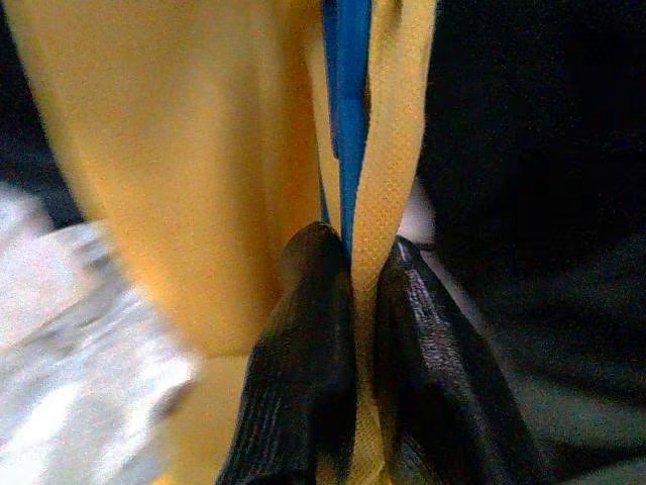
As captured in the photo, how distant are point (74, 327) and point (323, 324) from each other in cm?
87.7

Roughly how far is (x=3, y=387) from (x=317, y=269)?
89.2cm

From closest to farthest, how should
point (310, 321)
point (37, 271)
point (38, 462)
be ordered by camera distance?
point (310, 321) → point (38, 462) → point (37, 271)

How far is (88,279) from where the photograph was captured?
2.730ft

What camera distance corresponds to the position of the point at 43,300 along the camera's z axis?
0.803 meters

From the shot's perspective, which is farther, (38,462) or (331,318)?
(38,462)

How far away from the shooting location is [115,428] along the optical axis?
689mm

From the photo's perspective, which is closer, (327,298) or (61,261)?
(327,298)

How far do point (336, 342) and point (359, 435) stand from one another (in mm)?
26

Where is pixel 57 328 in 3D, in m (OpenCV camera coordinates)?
(-0.509, 0.175, 0.777)

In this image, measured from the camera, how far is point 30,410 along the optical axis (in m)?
0.696

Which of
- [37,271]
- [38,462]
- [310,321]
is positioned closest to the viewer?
[310,321]

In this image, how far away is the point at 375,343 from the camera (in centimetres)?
7.2

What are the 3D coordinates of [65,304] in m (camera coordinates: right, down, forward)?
(-0.510, 0.133, 0.802)

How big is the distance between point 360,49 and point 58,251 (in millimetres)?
978

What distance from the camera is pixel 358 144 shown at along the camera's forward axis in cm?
6.8

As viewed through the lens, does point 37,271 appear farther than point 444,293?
Yes

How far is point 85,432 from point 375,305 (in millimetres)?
799

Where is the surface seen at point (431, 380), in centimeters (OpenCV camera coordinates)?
(1.5, 2.0, 5.7)

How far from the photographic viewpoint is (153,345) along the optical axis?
772mm

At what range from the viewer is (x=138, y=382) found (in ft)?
2.404

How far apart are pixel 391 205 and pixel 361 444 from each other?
1.76 inches

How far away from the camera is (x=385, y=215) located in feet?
0.226
